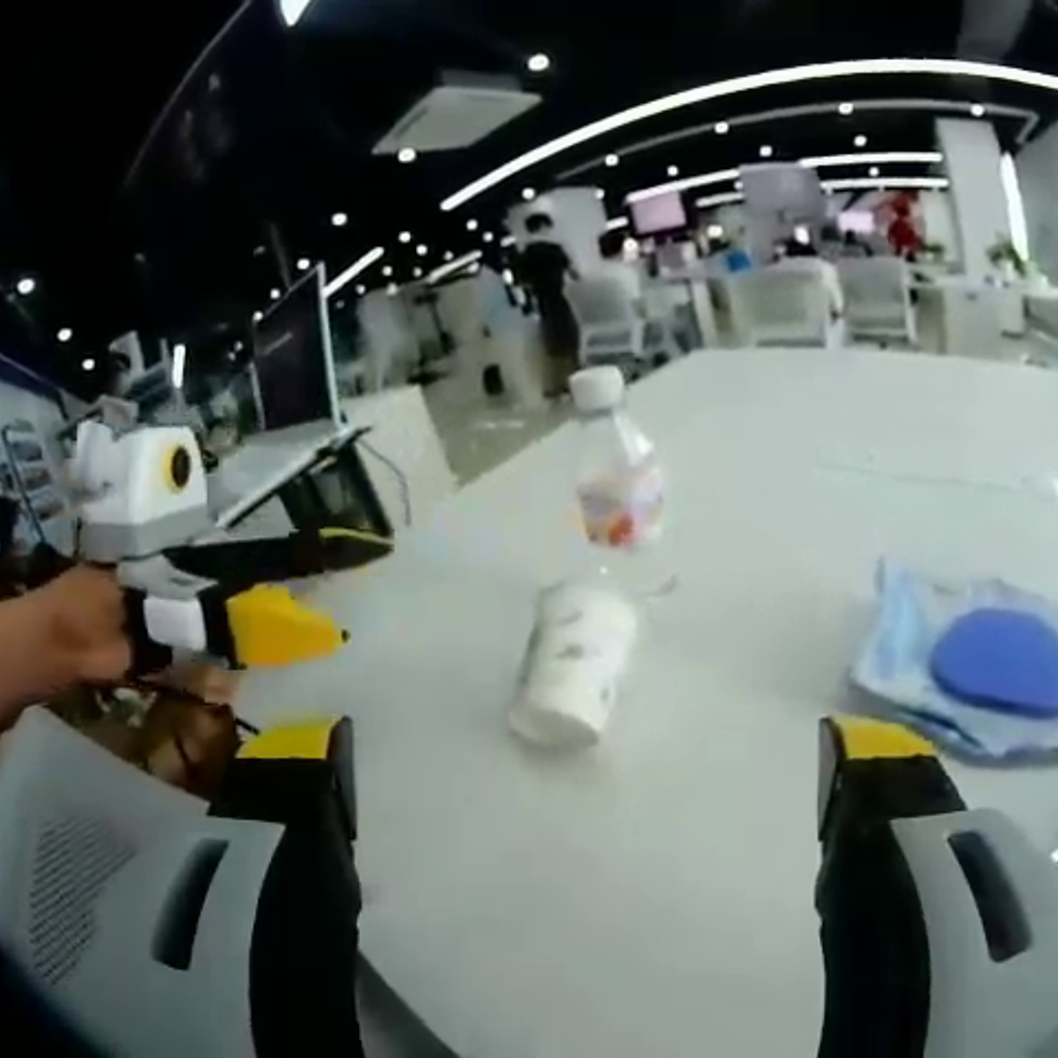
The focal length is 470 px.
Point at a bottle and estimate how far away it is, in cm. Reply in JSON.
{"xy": [618, 472], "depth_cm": 28.9}
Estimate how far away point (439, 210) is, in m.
4.180
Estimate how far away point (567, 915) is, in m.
0.161
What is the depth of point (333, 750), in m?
0.081
